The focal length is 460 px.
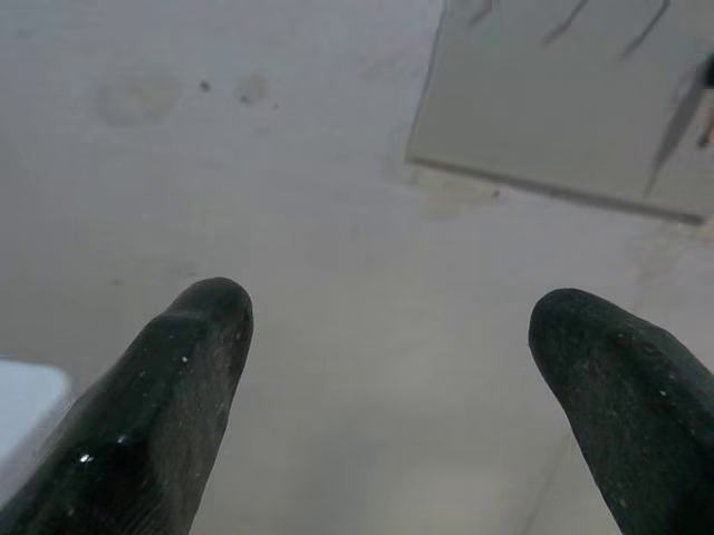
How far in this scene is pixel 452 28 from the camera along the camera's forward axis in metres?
0.351

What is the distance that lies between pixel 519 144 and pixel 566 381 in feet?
1.115

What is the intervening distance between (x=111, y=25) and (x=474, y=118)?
0.297 meters

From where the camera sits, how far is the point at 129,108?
0.375 metres

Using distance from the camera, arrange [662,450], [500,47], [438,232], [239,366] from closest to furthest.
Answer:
1. [662,450]
2. [239,366]
3. [500,47]
4. [438,232]

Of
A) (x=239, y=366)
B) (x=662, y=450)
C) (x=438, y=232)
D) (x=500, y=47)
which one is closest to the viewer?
(x=662, y=450)

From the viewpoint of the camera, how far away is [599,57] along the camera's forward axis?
0.359 meters

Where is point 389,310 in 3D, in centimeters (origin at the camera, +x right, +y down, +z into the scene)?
(2.8, 4.4, 46.5)

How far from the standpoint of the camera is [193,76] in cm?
36.6

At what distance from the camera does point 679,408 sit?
0.061 m

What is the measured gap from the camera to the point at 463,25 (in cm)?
35.0

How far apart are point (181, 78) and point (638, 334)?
15.21 inches

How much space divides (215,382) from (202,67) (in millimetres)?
353

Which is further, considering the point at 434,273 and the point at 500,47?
the point at 434,273

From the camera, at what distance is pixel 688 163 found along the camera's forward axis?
15.63 inches

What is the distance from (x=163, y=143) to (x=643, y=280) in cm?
47.1

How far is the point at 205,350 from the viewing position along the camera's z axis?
0.073 m

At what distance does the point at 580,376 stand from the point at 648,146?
15.34 inches

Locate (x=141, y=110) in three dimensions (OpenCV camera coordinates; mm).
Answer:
(-185, -131, 377)

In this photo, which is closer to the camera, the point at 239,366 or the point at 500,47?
the point at 239,366

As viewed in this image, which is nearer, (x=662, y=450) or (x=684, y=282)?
(x=662, y=450)

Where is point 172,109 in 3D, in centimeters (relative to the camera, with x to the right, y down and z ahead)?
(-15.9, -13.2, 37.7)

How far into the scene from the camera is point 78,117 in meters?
0.377
